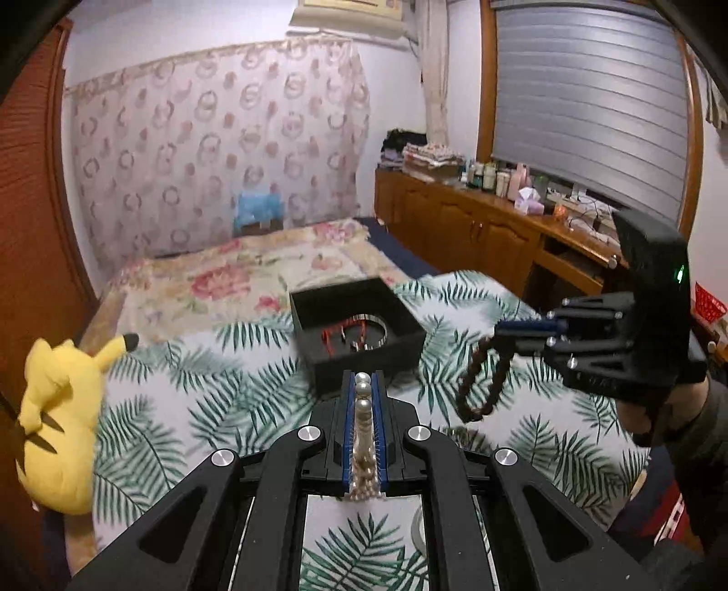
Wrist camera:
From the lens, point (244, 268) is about 44.0 in away.
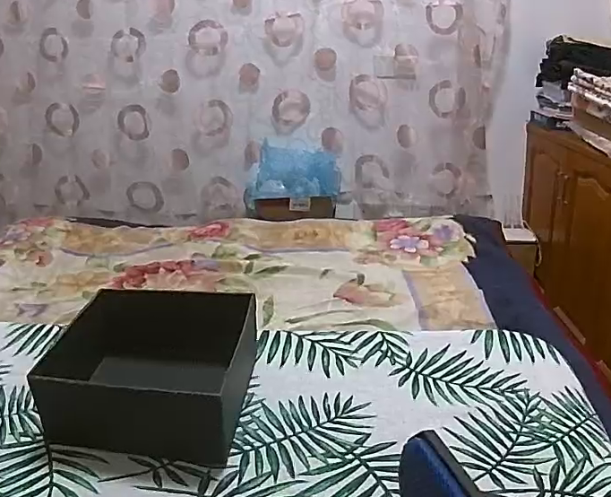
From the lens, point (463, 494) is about 3.5 in away.
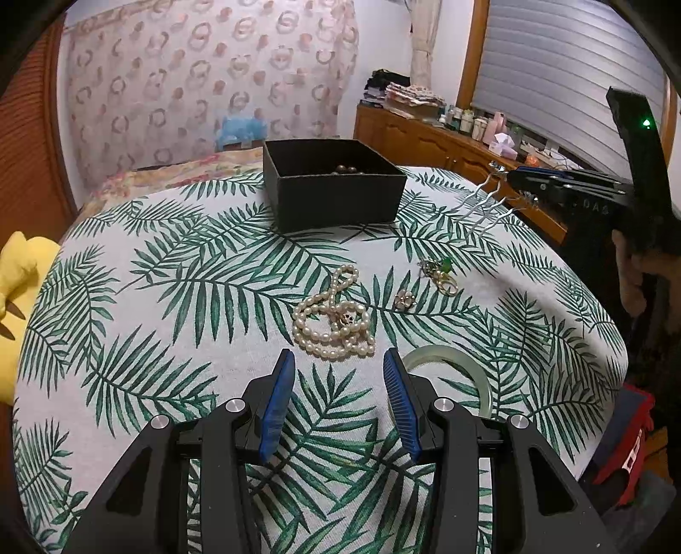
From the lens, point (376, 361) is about 6.3 in away.
